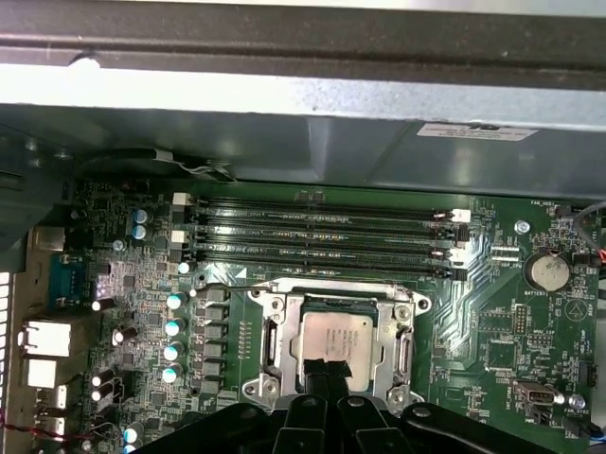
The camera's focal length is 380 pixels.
Depth of point (109, 394) from the viewer?
approx. 212 mm
Which is further into the scene, point (101, 355) or point (44, 329)?
point (101, 355)
What is the depth value of the flat square silver-grey cpu located at (333, 345)?
approx. 203 mm
Estimate the camera's range to point (140, 222).
approx. 209 mm
Which of these two is further from the camera: point (38, 254), point (290, 27)?
point (38, 254)
What depth would a depth sensor at the camera report for point (259, 160)?
approx. 185 mm
How much distance lies between point (101, 355) and the flat square silver-grey cpu located at (333, 345), point to point?
approx. 136 mm
